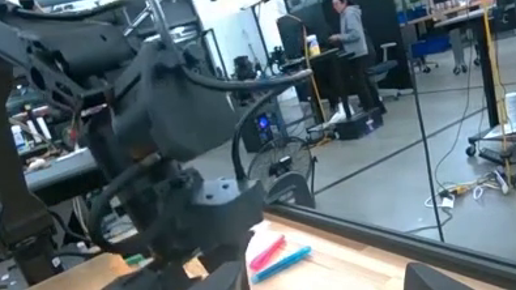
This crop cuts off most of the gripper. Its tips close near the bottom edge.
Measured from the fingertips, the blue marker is 443 millimetres away.
